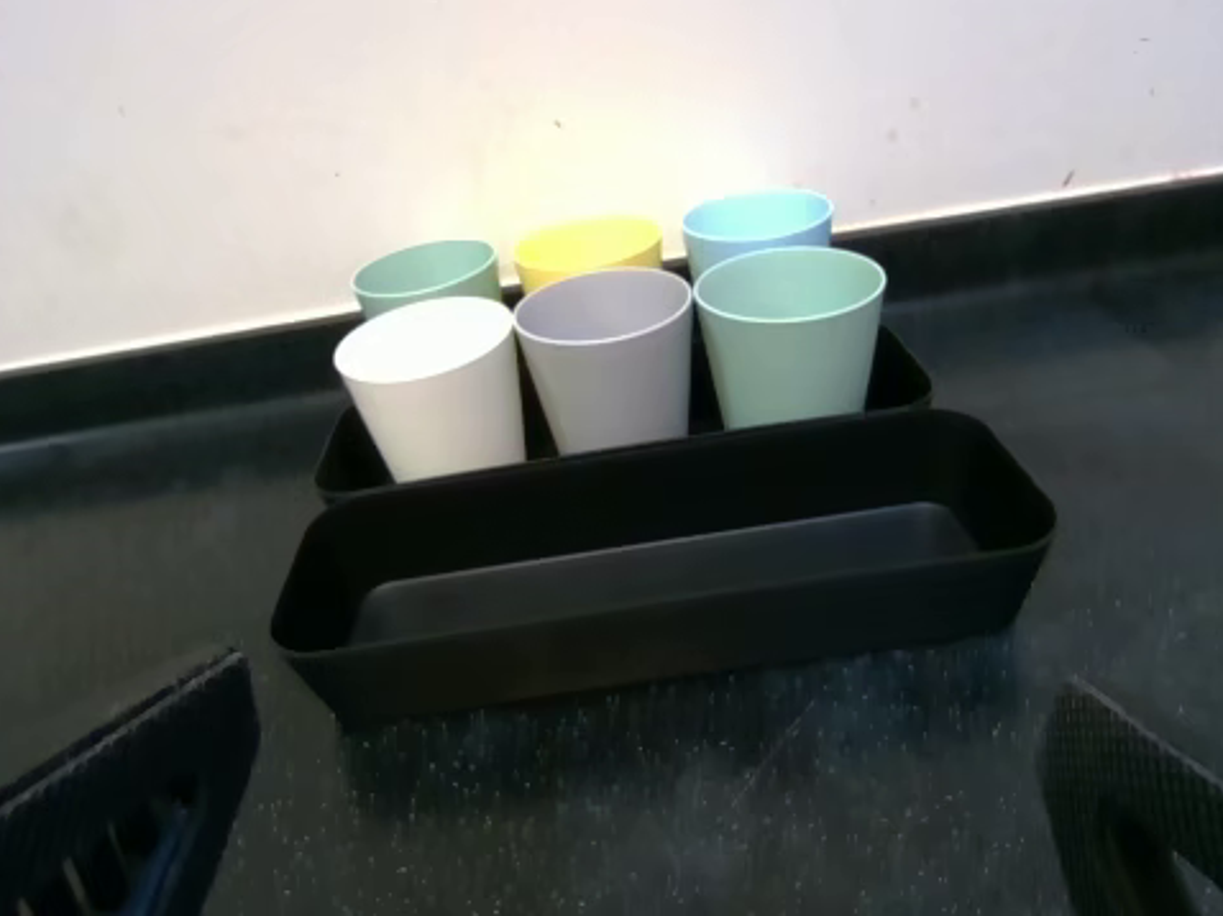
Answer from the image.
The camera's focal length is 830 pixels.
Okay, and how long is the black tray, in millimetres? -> ~310mm
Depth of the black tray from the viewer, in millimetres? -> ~307mm
